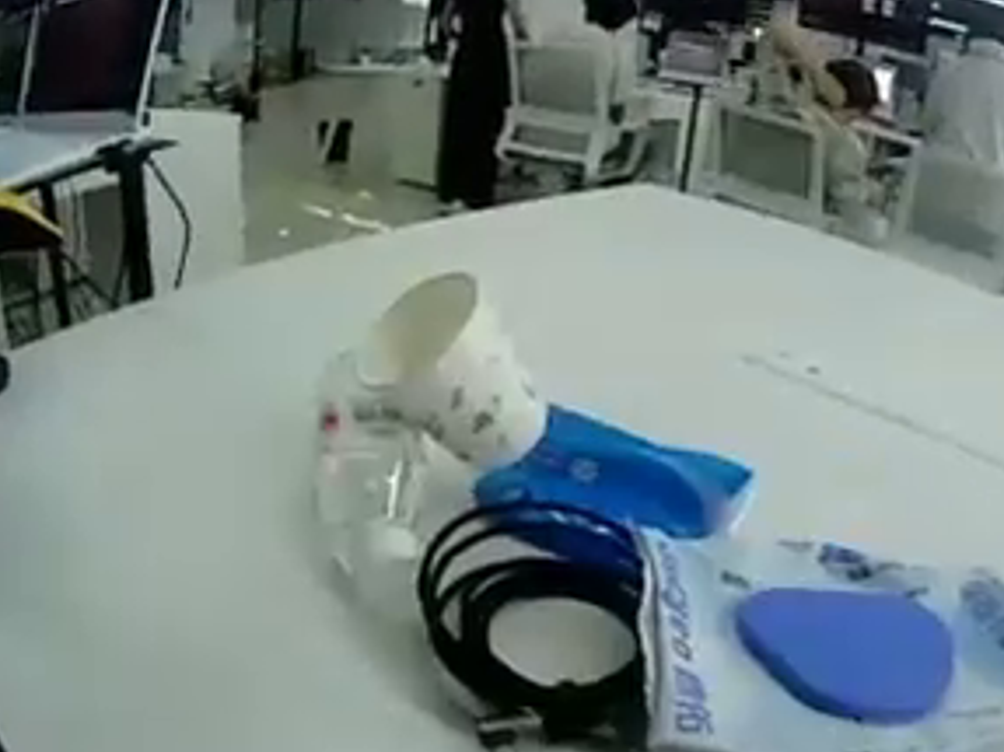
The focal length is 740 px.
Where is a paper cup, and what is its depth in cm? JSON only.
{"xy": [439, 355], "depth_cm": 32.8}
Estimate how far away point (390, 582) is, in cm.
32.7
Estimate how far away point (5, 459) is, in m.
0.35
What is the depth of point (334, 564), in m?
0.33
